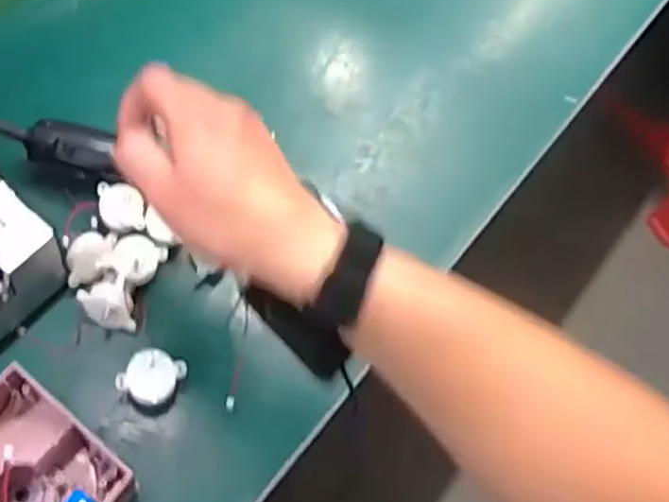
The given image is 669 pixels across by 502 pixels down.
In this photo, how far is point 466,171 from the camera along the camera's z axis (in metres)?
0.932

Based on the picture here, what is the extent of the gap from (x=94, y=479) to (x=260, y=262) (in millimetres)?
206

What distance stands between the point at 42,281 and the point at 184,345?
0.360 feet

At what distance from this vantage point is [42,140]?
0.500 metres

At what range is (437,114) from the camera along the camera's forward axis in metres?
0.923

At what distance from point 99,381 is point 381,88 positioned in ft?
1.862

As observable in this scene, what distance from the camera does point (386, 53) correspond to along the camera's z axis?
0.911 m

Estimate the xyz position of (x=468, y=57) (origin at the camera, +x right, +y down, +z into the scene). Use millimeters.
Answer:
(159, -239, 904)

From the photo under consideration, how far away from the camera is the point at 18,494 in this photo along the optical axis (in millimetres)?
444

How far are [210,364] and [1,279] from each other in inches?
6.07

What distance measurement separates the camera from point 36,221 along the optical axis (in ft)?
1.443

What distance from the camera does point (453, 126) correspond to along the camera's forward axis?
0.924 meters

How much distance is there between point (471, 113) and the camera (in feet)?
3.018

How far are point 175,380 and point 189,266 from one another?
0.086 metres

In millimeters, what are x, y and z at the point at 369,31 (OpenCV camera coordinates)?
(43, -276, 901)

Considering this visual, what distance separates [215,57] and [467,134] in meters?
0.325

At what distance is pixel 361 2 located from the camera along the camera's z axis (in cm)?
88.9

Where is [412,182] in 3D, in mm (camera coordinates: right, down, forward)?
(92, -89, 939)
